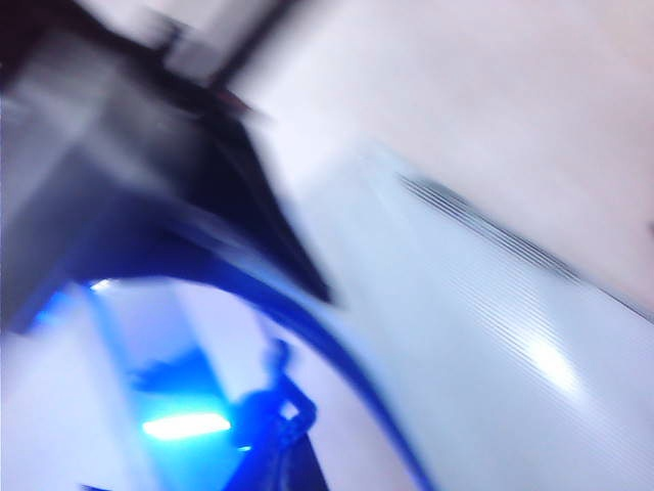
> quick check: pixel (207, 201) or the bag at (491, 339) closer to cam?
pixel (207, 201)
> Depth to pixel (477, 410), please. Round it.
32 centimeters
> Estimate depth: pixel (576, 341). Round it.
32 centimeters
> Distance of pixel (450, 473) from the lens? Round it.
31 centimeters
